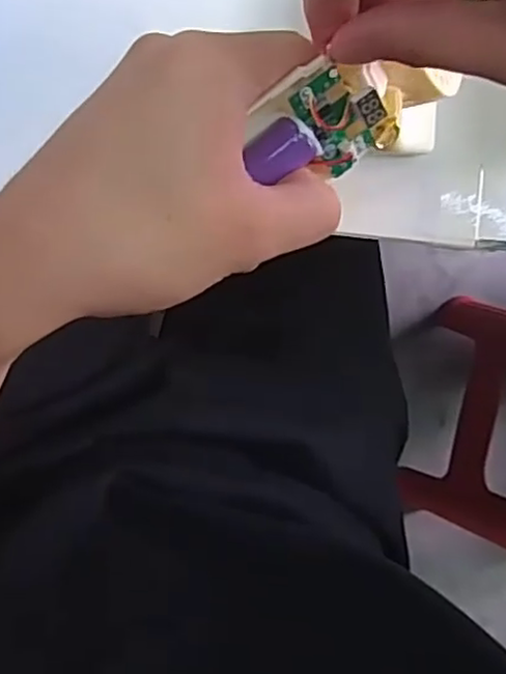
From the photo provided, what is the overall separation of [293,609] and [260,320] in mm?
277

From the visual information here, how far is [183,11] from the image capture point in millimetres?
340

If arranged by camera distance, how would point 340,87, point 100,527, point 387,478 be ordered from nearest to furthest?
point 340,87 → point 100,527 → point 387,478

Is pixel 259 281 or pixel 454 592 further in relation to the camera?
pixel 454 592

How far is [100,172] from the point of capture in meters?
0.19

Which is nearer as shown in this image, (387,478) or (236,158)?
(236,158)

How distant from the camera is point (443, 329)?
117.5 centimetres

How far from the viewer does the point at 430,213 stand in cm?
39.1

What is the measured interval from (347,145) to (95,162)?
0.10 meters

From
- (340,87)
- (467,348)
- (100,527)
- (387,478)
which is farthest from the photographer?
(467,348)

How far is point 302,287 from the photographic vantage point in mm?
558

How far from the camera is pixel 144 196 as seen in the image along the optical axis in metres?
0.19

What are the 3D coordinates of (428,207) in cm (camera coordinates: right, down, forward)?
(9.6, -7.5, 39.1)

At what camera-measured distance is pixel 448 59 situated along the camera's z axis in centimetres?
19.0

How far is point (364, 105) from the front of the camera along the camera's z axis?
229mm

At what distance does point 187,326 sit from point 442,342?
2.398 ft

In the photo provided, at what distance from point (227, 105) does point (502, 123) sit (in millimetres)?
249

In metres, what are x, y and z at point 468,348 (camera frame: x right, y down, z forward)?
(0.330, 0.006, 1.155)

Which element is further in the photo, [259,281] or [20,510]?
[259,281]

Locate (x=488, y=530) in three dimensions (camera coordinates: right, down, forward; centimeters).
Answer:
(31.1, 25.0, 105.3)

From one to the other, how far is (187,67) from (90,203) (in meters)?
0.05

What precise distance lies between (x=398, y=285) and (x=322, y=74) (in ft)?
3.21

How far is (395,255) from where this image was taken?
1172 mm
